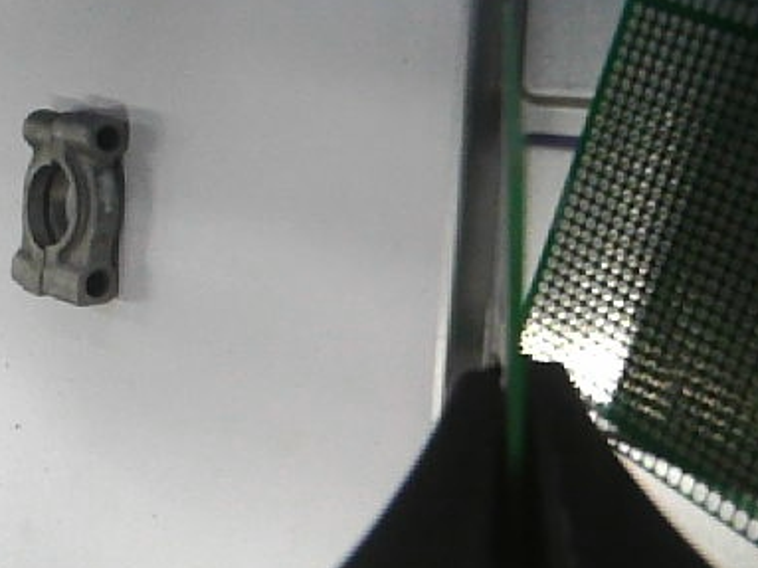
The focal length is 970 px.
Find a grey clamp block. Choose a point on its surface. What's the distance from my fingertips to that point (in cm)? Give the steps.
Where the fingertips would meet: at (519, 442), depth: about 11.7 cm
Grey clamp block: at (72, 206), depth: about 27.2 cm
Ahead = object depth - fingertip depth = 27.2 - 11.7 = 15.5 cm
Right of the fingertips: about -12.0 cm
Down from the fingertips: about -2.3 cm
Total distance = sqrt(ahead^2 + right^2 + down^2) = sqrt(15.5^2 + (-12.0)^2 + (-2.3)^2) = 19.7 cm
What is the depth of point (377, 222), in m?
0.211
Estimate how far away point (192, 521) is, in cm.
25.3
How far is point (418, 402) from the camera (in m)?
0.204
